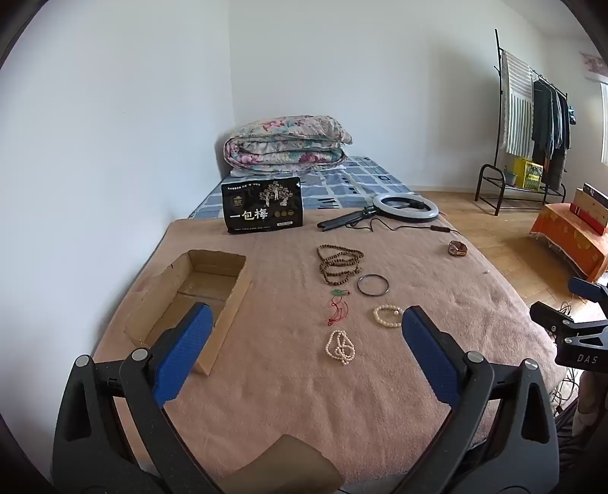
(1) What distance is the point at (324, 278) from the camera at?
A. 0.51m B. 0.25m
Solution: A
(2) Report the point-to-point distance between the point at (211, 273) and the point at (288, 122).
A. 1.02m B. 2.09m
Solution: A
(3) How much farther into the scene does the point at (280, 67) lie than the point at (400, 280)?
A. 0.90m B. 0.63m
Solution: A
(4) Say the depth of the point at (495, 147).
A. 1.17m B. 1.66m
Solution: B
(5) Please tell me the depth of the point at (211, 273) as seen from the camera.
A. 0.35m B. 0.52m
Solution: B
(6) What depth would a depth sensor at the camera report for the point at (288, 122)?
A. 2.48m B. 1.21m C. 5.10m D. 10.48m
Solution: B
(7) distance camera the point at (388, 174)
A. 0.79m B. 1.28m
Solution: B
